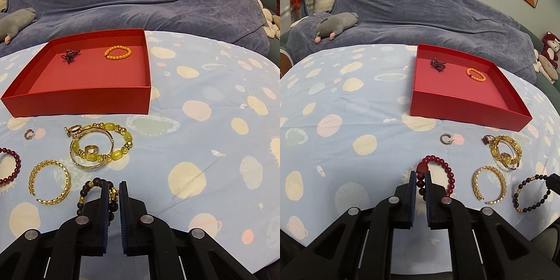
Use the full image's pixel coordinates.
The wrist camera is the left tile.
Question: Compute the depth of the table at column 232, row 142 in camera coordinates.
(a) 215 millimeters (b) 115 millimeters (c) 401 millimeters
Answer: a

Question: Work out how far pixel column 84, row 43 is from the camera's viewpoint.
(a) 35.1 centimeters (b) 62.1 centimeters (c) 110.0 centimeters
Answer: a

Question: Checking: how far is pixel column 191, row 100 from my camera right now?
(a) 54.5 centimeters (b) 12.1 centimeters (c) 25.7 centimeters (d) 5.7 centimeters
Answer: c

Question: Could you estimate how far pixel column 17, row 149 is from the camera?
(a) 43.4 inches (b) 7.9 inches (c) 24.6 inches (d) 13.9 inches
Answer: b

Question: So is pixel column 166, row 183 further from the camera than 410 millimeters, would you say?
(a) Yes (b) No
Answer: b

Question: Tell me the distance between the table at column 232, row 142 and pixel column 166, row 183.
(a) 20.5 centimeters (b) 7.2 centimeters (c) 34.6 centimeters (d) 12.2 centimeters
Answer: d

